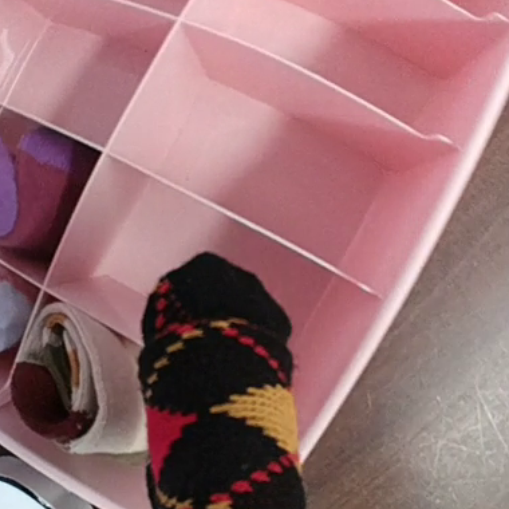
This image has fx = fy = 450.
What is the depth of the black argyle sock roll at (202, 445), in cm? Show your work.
Real size: about 2.9 cm
Edge pixels: (150, 450), (297, 437)
Size in the image = sqrt((297 - 150)^2 + (450 - 437)^2) = 148 px
Depth = focal length * real size / size in the image = 450 * 2.9 / 148 = 8.8 cm
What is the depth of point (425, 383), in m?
0.23
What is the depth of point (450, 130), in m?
0.15
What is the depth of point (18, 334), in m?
0.20
